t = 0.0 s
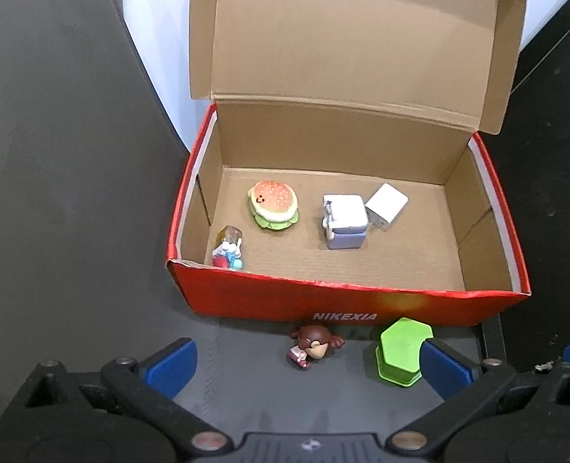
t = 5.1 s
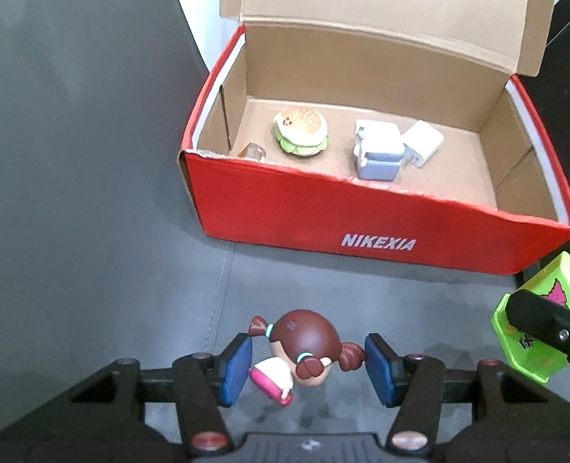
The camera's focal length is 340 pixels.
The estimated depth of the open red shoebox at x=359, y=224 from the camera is 23.4cm.
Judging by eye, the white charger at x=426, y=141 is 32.7cm from the camera.
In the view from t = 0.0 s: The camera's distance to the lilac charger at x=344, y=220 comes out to 33.5cm.
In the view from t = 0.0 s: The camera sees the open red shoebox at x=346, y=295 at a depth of 24.5cm.
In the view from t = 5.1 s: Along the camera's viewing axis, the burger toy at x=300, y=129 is 32.5cm out.
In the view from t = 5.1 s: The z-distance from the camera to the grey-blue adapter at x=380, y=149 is 29.4cm.
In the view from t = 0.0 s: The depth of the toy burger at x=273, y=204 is 36.2cm.
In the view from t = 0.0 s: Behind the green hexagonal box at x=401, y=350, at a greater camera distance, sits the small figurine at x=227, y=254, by 7.1cm.
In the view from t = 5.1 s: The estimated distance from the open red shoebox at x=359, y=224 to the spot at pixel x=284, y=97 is 22.2cm.
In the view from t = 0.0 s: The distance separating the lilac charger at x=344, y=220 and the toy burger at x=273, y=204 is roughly 8.0cm.
